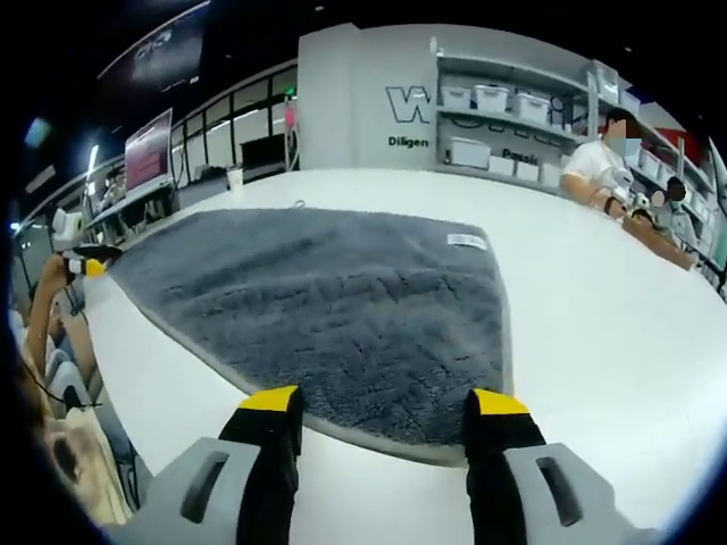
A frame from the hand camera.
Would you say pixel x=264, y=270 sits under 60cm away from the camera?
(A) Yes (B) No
A
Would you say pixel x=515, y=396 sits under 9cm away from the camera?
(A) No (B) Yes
A
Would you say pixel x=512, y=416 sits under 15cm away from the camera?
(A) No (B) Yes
B
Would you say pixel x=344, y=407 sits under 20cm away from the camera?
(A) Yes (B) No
A
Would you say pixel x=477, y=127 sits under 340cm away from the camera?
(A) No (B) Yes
B
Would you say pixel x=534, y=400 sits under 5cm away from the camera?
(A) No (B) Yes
A
